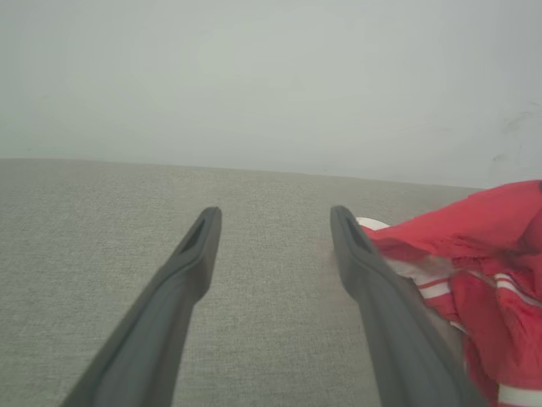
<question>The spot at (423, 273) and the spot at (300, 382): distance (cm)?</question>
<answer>16.2</answer>
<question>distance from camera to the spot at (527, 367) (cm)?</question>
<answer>17.2</answer>
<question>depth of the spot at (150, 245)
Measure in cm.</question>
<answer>27.5</answer>
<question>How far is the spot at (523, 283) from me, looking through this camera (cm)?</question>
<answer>20.4</answer>
